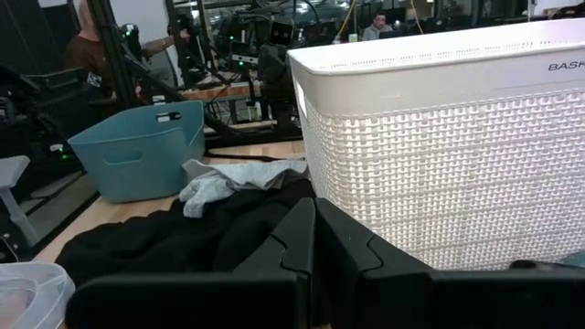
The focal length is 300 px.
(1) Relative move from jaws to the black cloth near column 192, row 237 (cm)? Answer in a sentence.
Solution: The move that takes the tool tip to the black cloth near column 192, row 237, in its own frame, is 10.1cm to the left, 10.1cm down and 13.2cm forward.
